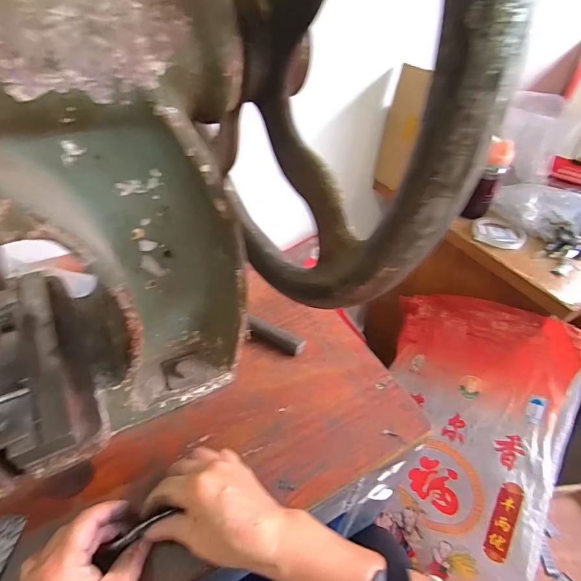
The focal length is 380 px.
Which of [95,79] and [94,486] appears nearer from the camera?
[95,79]

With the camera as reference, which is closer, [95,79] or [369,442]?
[95,79]

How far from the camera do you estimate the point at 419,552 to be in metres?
0.73

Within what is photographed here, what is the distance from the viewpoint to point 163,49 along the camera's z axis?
0.23 metres

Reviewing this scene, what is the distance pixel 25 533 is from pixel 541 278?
2.463 ft

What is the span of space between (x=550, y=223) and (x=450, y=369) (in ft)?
1.08

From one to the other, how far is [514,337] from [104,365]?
669 millimetres

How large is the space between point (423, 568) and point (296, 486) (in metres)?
0.57

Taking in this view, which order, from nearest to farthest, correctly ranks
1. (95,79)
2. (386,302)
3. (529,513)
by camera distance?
1. (95,79)
2. (529,513)
3. (386,302)

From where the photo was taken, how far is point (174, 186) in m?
0.33

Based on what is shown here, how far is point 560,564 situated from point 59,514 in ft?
3.19

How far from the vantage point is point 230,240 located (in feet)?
1.12

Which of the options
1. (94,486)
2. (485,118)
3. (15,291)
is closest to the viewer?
(485,118)

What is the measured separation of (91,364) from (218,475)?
0.16 m

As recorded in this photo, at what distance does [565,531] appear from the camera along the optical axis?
822 millimetres

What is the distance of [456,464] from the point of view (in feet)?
2.30

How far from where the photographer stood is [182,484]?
294mm

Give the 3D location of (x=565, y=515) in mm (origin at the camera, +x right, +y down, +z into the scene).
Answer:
(636, 520, 849)

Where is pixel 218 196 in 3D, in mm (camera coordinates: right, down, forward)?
(-57, -74, 304)

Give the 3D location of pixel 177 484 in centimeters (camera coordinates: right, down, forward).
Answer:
(-8.8, 15.3, 29.5)

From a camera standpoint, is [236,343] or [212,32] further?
[236,343]

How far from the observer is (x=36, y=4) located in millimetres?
205

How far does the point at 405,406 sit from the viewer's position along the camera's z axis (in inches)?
16.73
